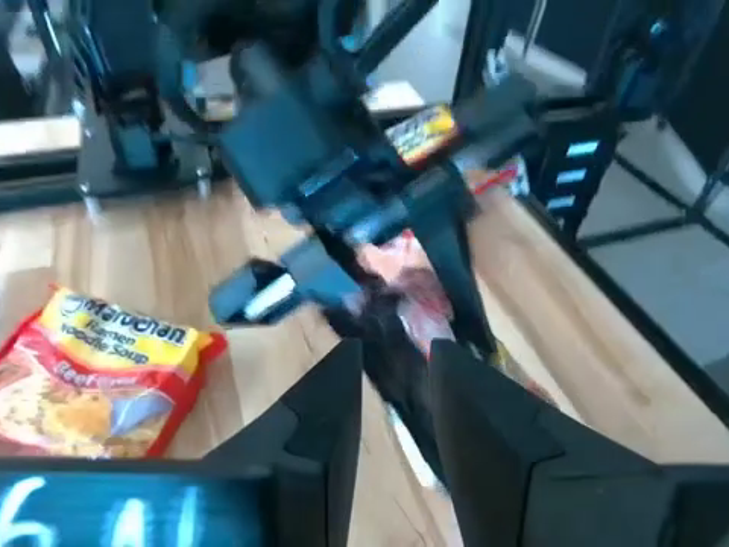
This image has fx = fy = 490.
**Question:** At what distance from the camera does the packet at [403, 289] appear?
**Answer:** 21.7 cm, roughly.

**Question:** Where along the depth axis is the spot at [527, 313], counting from the camera?
**Answer:** Approximately 40.6 cm.

**Question:** Camera-to-spot at [18, 170] range?
**Answer:** Somewhere near 48.4 cm.

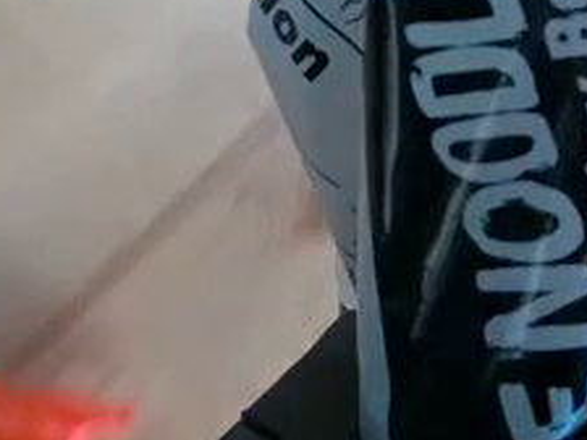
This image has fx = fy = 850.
**Question:** At what distance from the camera does the spot at [454, 357] appear?
**Answer:** 6.2 cm, roughly.

**Question:** Where along the depth axis is the spot at [551, 64], counting from the camera?
**Answer:** Approximately 5.9 cm.

**Question:** Camera-to-spot at [85, 153] range?
**Answer:** Somewhere near 22.1 cm.

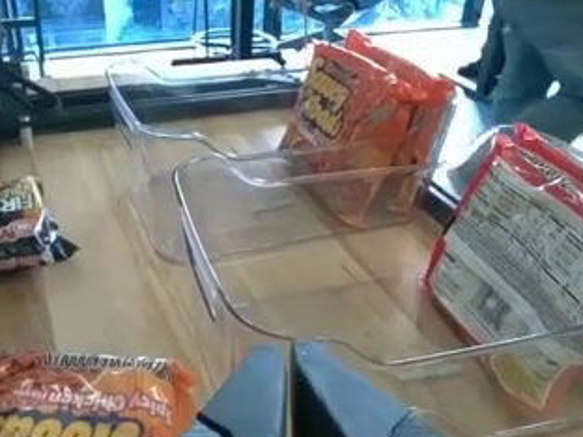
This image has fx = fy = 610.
**Question:** At what distance from the camera does the spot at [85, 346] appear?
**Answer:** 35.9 cm, roughly.

**Question:** Where along the depth axis is the spot at [23, 398], counting from the camera?
**Answer:** Approximately 27.2 cm.

**Question:** Camera-to-spot at [320, 66] range?
**Answer:** Somewhere near 54.9 cm.

